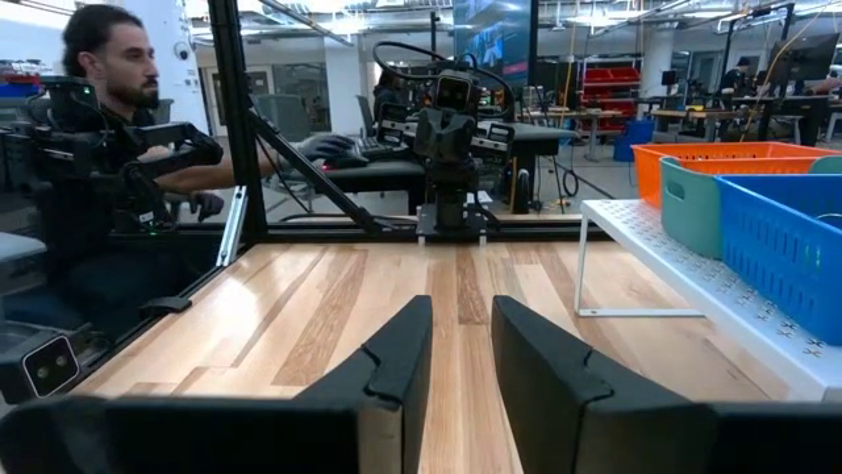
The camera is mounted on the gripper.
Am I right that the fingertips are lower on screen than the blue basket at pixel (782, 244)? yes
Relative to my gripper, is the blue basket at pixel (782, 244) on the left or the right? right
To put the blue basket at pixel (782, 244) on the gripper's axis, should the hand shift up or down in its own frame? down
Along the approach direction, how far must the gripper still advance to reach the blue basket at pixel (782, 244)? ~0.109 m
